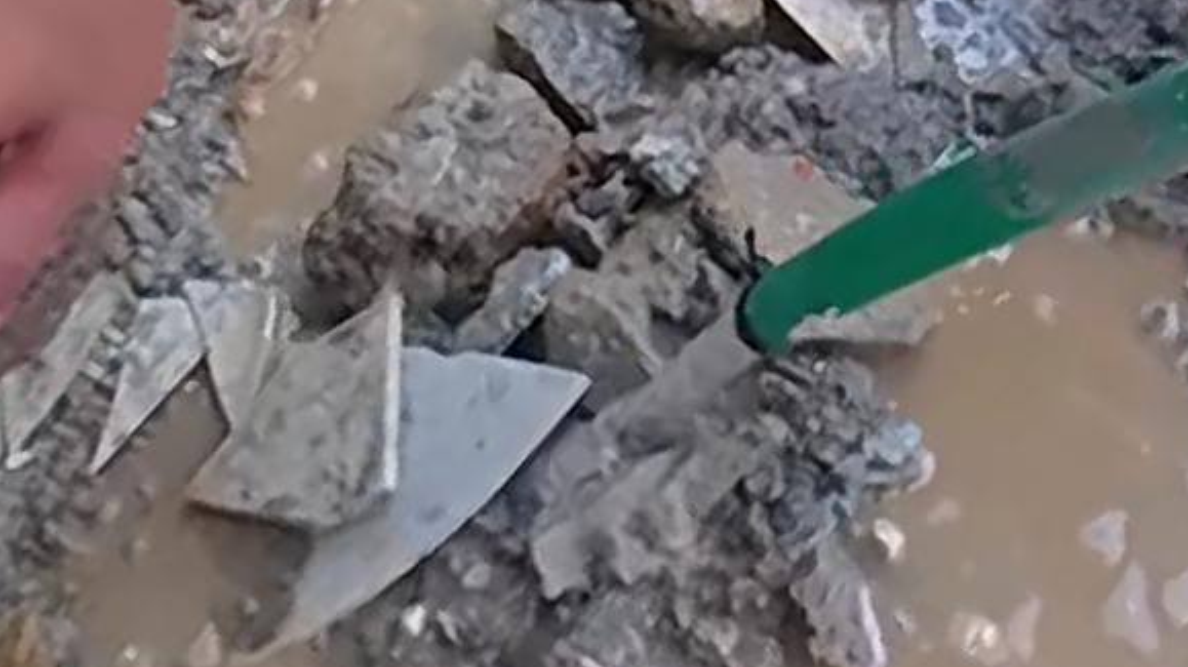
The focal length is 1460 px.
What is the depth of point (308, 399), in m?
0.580
